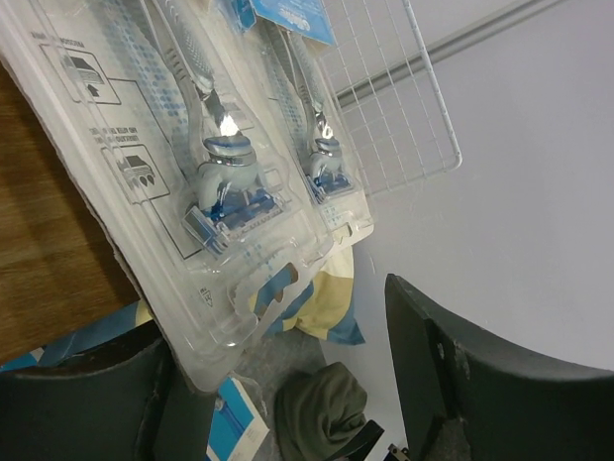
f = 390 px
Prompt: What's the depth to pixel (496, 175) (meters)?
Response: 0.727 m

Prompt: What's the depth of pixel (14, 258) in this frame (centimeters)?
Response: 8.6 cm

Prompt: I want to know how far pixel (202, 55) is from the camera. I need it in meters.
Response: 0.132 m

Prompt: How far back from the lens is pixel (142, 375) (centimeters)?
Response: 7.2 cm

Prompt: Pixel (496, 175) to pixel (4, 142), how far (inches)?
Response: 30.4 in

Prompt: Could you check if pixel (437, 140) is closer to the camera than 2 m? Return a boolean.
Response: true

